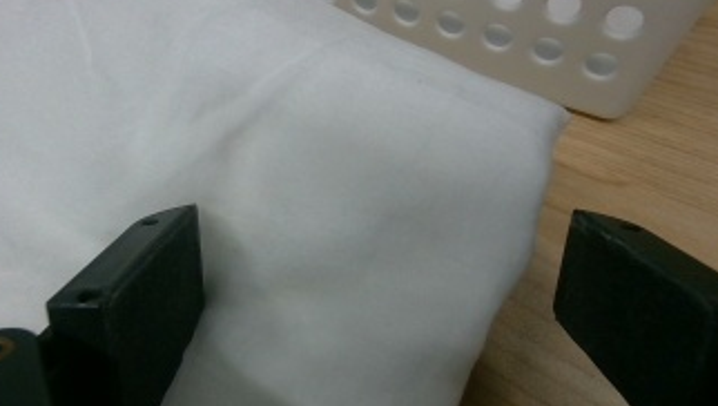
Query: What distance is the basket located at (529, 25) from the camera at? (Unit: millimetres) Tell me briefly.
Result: Roughly 139 mm.
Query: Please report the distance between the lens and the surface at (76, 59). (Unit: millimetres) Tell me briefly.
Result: I'd estimate 146 mm.
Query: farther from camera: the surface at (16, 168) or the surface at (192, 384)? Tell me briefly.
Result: The surface at (16, 168).
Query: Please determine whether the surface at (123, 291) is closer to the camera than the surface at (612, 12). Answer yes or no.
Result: yes
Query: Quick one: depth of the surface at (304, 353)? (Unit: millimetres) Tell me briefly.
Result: I'd estimate 96 mm.
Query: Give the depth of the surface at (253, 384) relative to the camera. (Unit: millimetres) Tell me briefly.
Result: Roughly 95 mm.
